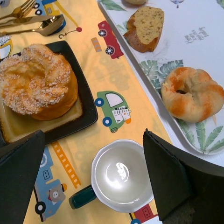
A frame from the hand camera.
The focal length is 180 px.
Of the spot at pixel (59, 207) and the spot at pixel (144, 95), the camera is closer to the spot at pixel (59, 207).
The real-world distance between the plate at (87, 116) and the white mug at (122, 175) is approximately 118mm.
Of the white mug at (122, 175) and the spot at pixel (201, 60), the one farther from the camera is the spot at pixel (201, 60).
From the viewpoint of this photo, the spot at pixel (143, 88) is 380mm away.
The range from the camera to the plate at (87, 116) is 329mm.
Depth comparison of the spot at pixel (199, 184) and the spot at pixel (201, 74): the farther is the spot at pixel (201, 74).
Taking depth into account, the spot at pixel (201, 74) and the spot at pixel (143, 88) are 108mm apart.
